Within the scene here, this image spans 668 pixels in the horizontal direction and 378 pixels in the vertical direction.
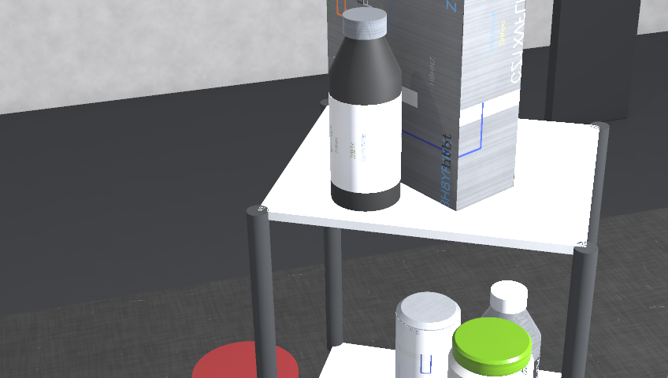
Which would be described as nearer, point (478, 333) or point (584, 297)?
point (584, 297)

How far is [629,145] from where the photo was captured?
3143mm

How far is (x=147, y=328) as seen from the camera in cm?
111.0

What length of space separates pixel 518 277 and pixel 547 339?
0.116 metres

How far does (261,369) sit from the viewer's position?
2.748 feet

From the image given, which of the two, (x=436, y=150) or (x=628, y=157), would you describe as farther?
(x=628, y=157)

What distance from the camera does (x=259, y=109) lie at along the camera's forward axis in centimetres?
342.7

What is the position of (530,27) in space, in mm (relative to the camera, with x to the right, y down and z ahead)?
(694, -568, 3824)

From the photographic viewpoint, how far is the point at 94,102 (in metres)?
3.498

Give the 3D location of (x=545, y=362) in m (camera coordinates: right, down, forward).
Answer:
(0.204, 0.168, 1.047)

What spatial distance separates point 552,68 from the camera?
10.426ft

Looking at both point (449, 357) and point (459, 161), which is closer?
point (459, 161)

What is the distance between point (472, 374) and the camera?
82.5cm

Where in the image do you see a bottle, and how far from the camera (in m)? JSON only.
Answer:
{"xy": [365, 115], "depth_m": 0.740}

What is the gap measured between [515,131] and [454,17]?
112 millimetres

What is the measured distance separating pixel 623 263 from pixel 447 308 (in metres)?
0.394

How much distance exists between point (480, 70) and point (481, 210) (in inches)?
4.10

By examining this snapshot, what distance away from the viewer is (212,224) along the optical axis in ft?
9.121
